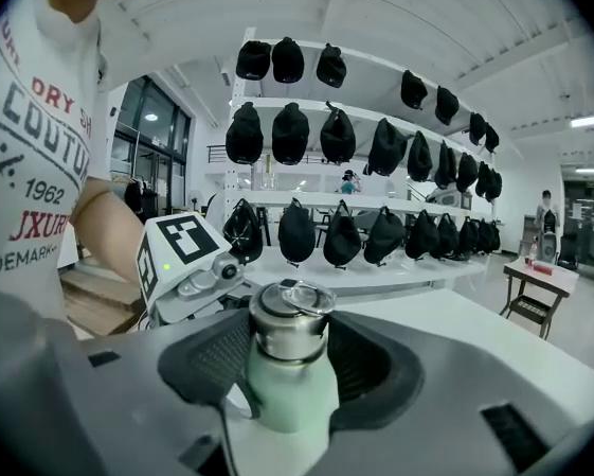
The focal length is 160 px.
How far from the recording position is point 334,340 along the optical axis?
3.83 inches

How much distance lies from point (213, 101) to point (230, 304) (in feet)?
20.743

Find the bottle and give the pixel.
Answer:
[290,387]

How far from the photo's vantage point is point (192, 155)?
14.889 ft

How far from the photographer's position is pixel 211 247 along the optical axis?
0.150 meters

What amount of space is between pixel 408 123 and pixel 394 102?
55.1 cm

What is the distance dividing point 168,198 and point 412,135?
5550 millimetres

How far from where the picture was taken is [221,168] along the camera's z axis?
5.707 metres

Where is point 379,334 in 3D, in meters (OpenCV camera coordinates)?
(0.042, 0.050, 0.071)

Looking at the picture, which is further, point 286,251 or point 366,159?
point 366,159

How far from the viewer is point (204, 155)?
5332 millimetres

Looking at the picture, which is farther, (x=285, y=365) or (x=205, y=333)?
(x=285, y=365)

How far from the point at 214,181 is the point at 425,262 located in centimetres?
705.8

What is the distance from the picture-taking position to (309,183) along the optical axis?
5307 millimetres

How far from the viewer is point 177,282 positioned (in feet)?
0.365

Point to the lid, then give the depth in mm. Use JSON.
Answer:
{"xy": [291, 318], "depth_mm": 95}

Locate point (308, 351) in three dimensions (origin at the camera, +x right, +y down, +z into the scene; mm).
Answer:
(8, 78, 99)

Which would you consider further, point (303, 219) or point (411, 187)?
point (411, 187)

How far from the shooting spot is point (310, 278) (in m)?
0.700
